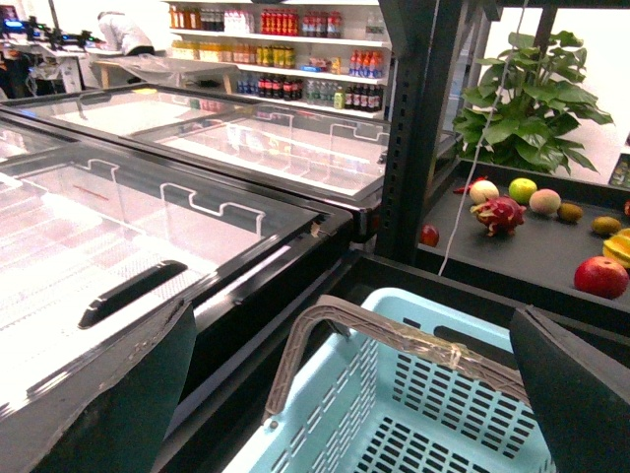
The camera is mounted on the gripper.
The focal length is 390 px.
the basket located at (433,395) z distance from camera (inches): 21.7
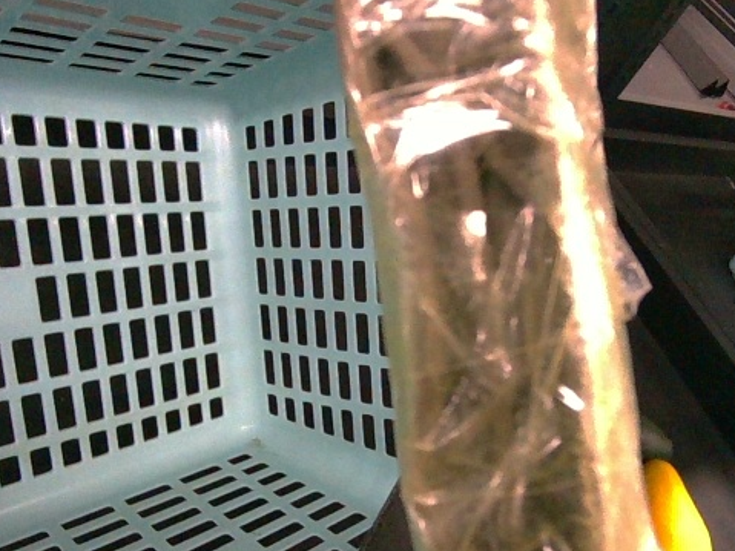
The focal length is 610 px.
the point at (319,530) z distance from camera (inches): 10.8
